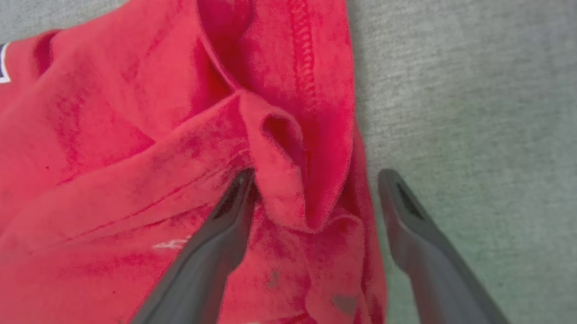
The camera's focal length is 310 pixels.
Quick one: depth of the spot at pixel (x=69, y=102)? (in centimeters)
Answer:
12.2 cm
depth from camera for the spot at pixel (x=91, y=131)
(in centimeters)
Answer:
12.6 cm
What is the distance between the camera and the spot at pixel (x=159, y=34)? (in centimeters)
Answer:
10.5 cm
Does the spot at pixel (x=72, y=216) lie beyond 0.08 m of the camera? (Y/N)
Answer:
Y
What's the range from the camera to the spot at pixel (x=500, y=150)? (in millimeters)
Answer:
90 mm
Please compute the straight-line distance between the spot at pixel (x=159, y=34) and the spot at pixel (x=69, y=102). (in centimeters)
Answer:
4.8 cm
